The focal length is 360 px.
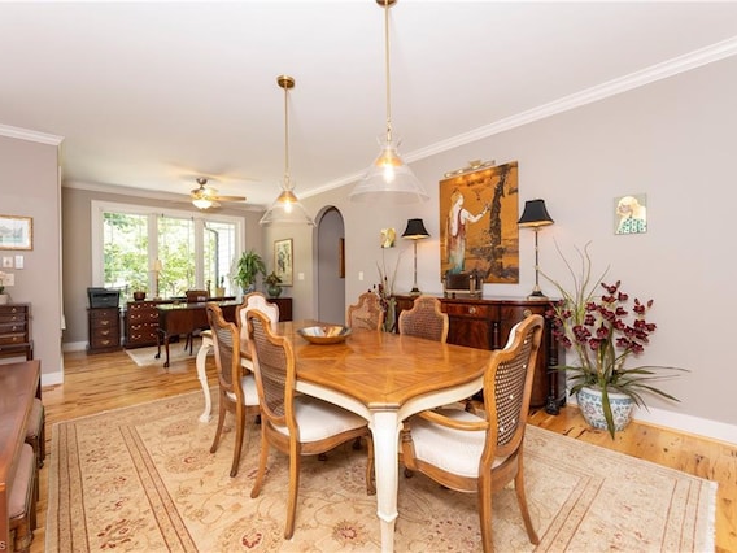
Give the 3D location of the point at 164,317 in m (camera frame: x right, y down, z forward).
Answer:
(-2.71, 0.54, 4.71)

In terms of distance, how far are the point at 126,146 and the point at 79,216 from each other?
244cm

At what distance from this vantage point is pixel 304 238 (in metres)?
6.40

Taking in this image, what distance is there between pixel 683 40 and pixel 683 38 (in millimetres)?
34

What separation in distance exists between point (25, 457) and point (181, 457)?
3.15 ft

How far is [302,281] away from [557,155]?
4534mm

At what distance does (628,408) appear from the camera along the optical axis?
2609 mm

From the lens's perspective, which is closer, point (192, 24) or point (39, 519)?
point (39, 519)

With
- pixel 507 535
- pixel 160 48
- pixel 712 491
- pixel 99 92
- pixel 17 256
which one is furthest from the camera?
pixel 17 256

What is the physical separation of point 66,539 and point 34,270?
10.8ft

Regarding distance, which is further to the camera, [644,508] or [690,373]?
[690,373]

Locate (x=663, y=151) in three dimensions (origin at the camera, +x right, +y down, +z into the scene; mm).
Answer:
(2157, -914, 2620)

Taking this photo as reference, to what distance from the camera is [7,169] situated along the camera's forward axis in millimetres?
3540

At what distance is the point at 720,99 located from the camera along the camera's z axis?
2406 millimetres

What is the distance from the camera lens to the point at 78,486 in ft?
6.45

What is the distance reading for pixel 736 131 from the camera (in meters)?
2.36

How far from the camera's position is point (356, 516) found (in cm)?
171

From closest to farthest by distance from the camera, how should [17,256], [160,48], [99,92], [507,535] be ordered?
[507,535], [160,48], [99,92], [17,256]

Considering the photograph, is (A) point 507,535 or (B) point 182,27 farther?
(B) point 182,27

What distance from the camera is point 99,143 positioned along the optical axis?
13.0ft

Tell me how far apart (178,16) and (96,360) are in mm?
4693

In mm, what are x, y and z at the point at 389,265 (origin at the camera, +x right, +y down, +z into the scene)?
(282, -144, 4690)

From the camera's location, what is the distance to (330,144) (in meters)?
4.02
